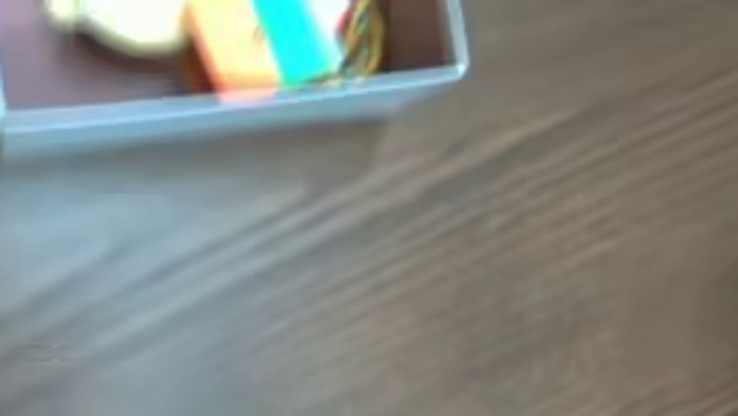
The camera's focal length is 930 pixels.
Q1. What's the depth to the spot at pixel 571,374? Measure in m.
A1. About 0.500 metres.

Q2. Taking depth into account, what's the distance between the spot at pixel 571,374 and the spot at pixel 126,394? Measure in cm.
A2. About 22.9 centimetres.

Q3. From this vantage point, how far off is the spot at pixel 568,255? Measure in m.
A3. About 0.505 metres.

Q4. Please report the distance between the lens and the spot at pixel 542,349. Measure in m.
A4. About 0.496 metres.

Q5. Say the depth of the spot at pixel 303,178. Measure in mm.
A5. About 458 millimetres.

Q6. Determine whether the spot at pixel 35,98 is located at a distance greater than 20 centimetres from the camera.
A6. Yes.

